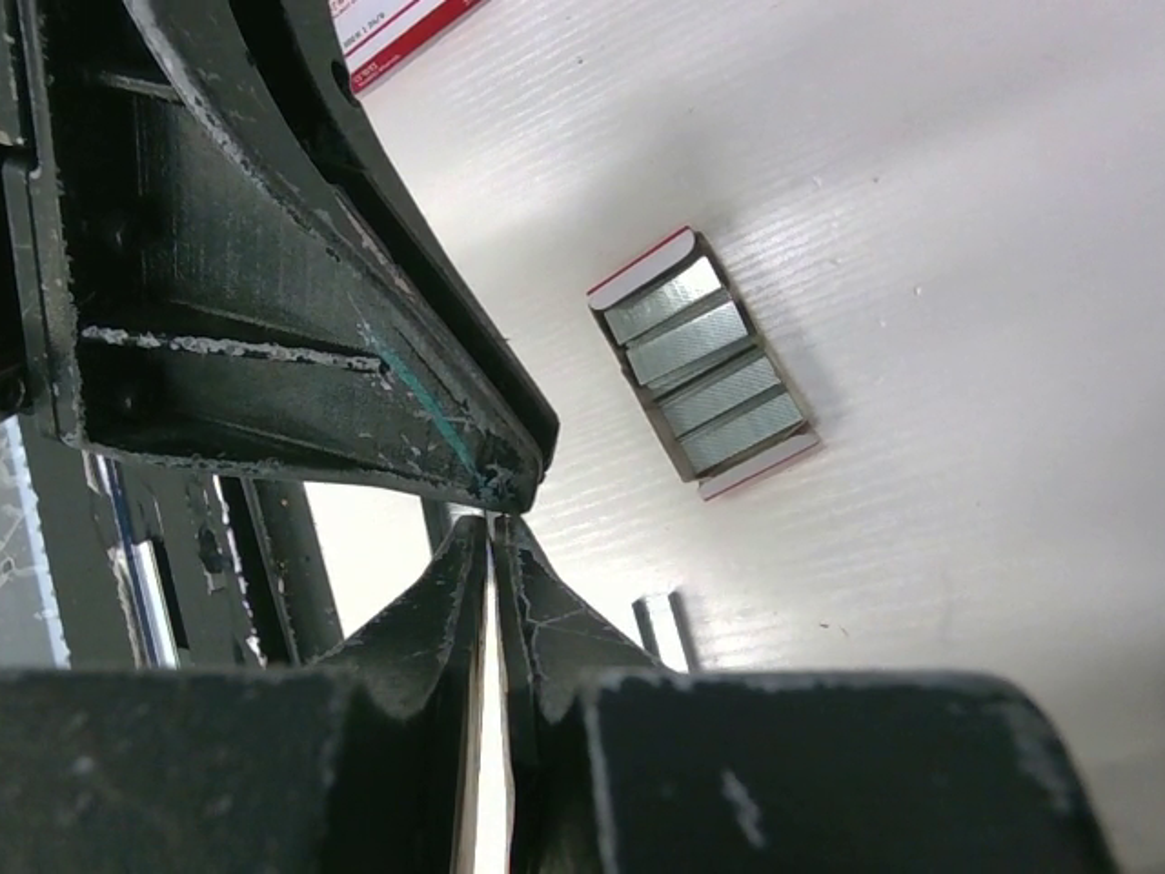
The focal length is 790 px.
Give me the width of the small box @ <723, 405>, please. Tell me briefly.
For the small box @ <723, 405>, the width is 4 cm.
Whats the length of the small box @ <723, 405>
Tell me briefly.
In the real world, the longest dimension of the small box @ <723, 405> is about 8 cm.
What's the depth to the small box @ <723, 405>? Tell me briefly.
The small box @ <723, 405> lies at roughly 24 cm from the camera.
